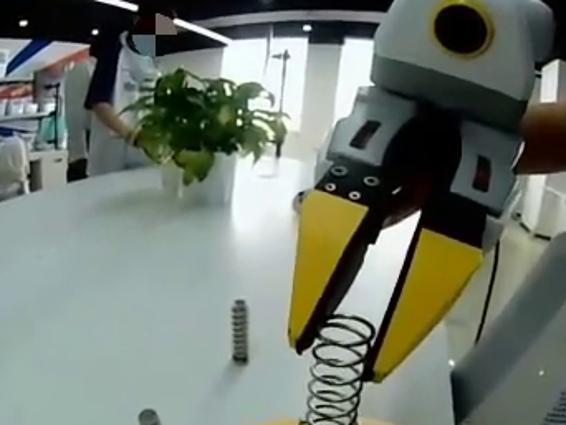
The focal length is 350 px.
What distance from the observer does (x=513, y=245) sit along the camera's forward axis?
132.78 inches

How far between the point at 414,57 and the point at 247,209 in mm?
704

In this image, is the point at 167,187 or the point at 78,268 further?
the point at 167,187

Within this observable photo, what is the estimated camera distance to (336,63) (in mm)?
4873

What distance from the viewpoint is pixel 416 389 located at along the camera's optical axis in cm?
25.0

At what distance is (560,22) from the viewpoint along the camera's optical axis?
9.319 feet

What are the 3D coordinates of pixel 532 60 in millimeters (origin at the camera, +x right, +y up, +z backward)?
(105, 73, -117)

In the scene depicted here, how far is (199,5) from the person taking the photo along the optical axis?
189.52 inches

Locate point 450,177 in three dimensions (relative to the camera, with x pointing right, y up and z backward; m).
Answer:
(0.062, 0.014, -0.121)

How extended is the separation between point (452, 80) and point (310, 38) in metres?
5.493

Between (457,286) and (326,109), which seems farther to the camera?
(326,109)

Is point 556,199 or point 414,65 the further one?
point 556,199

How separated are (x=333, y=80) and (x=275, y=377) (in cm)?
515.6

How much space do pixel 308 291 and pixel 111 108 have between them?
1.475m

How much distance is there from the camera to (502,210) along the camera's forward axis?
0.106 meters

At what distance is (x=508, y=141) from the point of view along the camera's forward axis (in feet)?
0.440

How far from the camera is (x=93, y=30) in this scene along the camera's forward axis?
4.274 metres

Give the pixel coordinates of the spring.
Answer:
[338, 384]
